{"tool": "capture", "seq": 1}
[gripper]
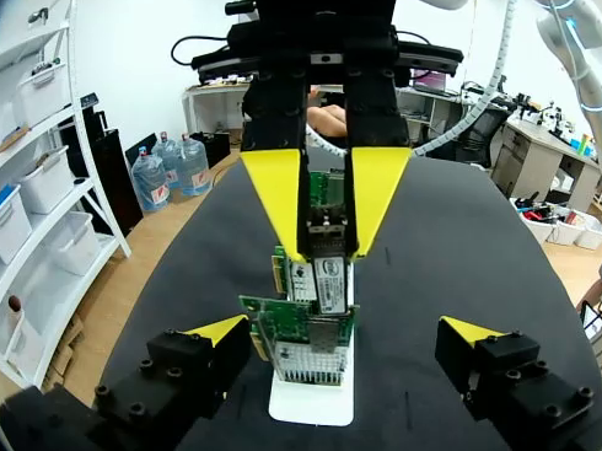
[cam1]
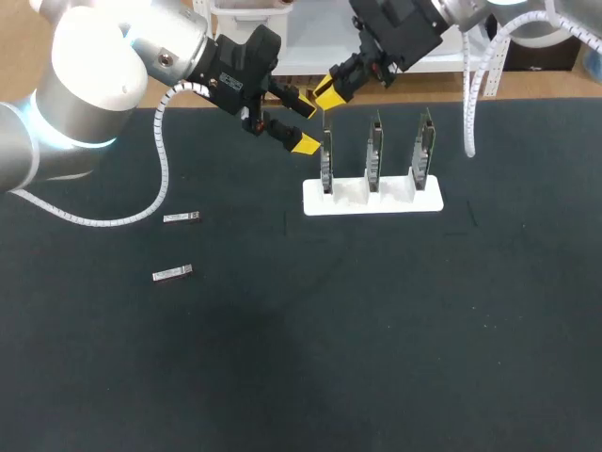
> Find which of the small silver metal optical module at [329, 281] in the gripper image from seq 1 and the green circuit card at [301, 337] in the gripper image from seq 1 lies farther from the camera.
The green circuit card
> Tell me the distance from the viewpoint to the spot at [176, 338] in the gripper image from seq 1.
2.9 inches
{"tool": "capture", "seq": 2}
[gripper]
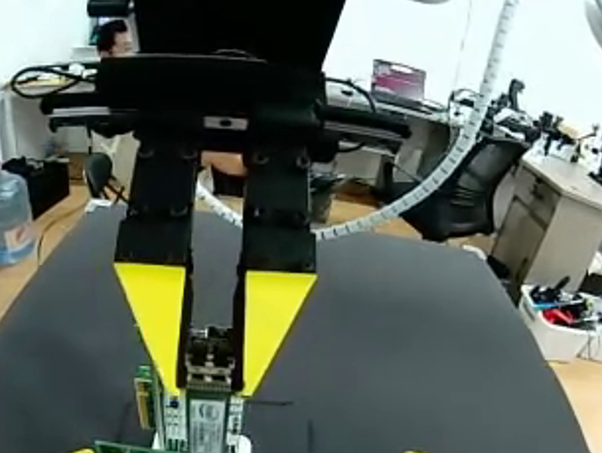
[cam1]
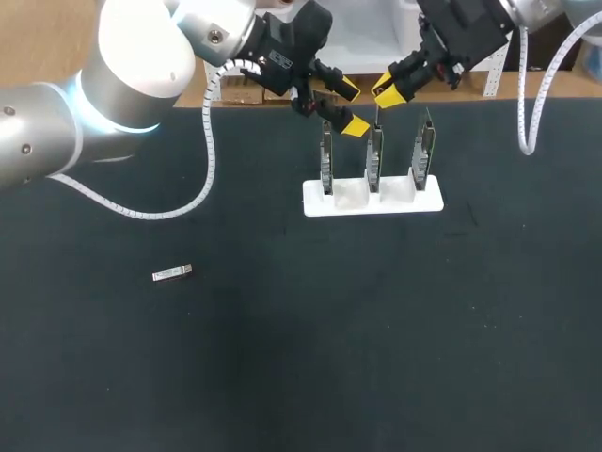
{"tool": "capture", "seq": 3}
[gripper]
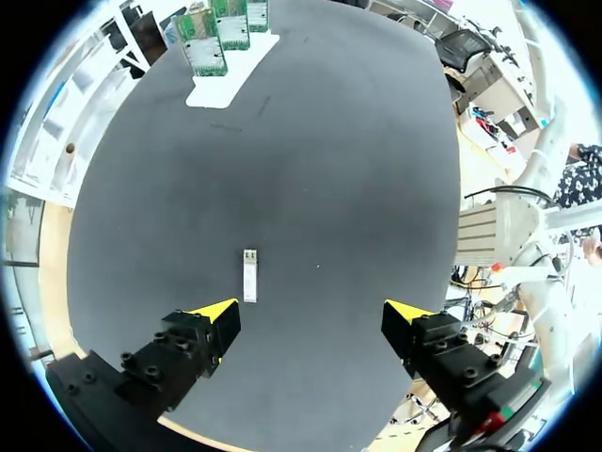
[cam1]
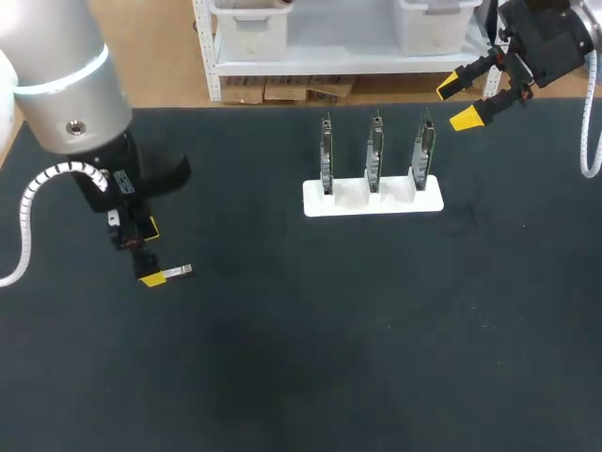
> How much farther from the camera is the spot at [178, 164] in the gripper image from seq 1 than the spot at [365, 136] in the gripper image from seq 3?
61.9 inches
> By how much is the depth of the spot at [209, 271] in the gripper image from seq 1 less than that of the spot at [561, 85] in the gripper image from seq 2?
87.6 inches
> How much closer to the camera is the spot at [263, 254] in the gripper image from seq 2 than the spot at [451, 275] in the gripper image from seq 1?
8.0 inches
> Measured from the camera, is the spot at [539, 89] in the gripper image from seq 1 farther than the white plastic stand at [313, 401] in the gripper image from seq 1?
Yes
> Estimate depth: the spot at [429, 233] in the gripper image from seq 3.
9.3 inches
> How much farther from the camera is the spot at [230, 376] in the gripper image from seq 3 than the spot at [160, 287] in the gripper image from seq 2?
2.7 inches
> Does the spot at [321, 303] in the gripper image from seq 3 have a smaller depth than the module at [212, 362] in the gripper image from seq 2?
No
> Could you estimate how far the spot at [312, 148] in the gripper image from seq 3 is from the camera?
9.1 inches
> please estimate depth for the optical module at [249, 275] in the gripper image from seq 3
7.8 inches
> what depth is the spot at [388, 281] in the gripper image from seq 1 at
12.9 inches
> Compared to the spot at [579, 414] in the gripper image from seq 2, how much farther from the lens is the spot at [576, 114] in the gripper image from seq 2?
48.5 inches
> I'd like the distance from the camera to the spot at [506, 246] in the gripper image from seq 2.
79.1 inches
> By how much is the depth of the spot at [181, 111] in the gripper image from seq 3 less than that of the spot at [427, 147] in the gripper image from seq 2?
102.5 inches
